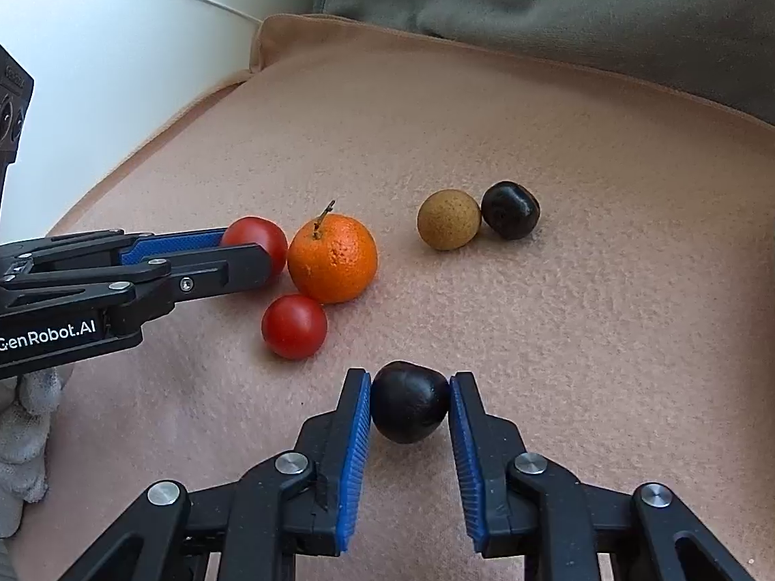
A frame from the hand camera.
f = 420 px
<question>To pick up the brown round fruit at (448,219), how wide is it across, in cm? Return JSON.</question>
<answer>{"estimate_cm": 2.6}</answer>
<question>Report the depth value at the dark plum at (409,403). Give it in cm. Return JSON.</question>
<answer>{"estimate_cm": 11.5}</answer>
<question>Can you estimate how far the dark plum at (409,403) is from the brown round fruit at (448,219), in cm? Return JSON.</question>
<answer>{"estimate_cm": 8.1}</answer>
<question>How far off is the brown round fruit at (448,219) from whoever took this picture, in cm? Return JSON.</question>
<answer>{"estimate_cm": 16.7}</answer>
